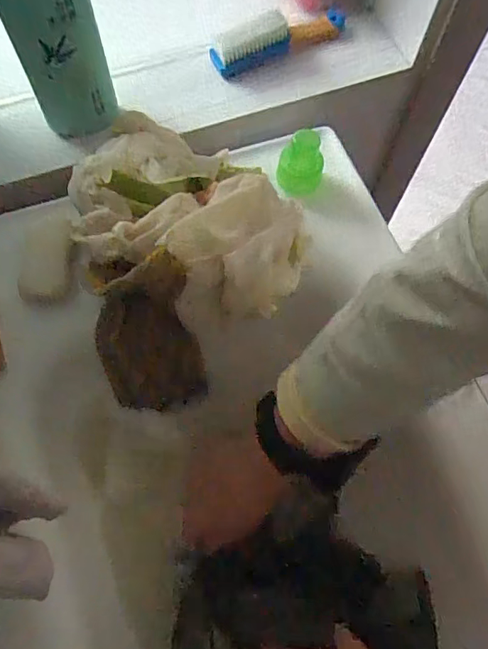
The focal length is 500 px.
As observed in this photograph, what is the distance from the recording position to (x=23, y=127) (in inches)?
20.14

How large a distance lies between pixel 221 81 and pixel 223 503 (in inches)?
17.28

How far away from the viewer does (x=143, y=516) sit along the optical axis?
18.48 inches

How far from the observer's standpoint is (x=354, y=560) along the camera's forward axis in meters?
0.452

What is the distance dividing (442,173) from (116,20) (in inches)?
58.51

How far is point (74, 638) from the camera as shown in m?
0.405

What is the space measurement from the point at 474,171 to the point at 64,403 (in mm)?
1558

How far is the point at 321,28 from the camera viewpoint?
0.551m

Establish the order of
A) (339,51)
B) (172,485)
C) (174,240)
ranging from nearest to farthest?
(174,240) → (172,485) → (339,51)

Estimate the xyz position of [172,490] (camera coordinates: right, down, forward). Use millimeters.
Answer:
(-69, 161, 479)

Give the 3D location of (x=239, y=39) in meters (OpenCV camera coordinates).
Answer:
(-0.004, -0.290, 0.516)

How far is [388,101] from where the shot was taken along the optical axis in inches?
23.03

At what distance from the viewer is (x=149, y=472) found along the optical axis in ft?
1.571

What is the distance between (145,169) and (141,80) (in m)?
0.178

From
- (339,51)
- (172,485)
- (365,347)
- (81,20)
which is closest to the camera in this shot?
(365,347)

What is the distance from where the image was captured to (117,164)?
1.311 ft

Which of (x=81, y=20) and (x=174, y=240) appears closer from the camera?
(x=174, y=240)

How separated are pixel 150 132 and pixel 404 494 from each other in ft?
1.315

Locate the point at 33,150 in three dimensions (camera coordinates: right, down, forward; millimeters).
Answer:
(-218, -180, 521)

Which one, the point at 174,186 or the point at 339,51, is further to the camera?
the point at 339,51

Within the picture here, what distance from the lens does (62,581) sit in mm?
423

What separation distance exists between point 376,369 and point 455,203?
143.5cm
